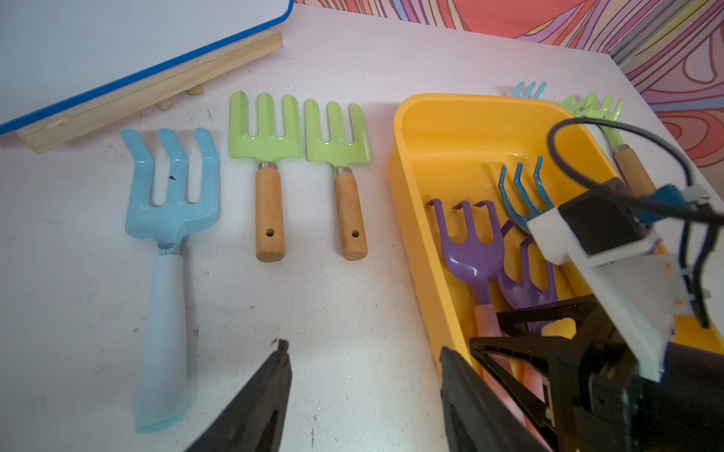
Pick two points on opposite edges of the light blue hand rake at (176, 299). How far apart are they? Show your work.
Physical size ≈ 19.8 cm
Edge pixels: (169, 129), (181, 414)
Apparent size = √((181 - 169)² + (414 - 129)²) = 285 px
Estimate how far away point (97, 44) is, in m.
0.182
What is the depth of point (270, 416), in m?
0.077
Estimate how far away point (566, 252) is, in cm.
15.1
